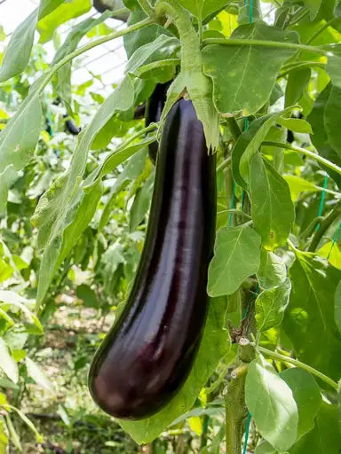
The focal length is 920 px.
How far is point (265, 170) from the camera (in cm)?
62.8
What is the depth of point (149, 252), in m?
0.587
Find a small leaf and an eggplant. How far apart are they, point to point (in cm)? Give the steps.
Small leaf: pixel (194, 381), depth ≈ 62.4 cm
Eggplant: pixel (163, 280), depth ≈ 57.3 cm
Difference across the image ≈ 7.4 cm
Depth difference = 62.4 - 57.3 = 5.1 cm
Total distance = √(difference across the image² + depth difference²) = √(7.4² + 5.1²) = 9.0 cm
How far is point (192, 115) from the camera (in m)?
0.586
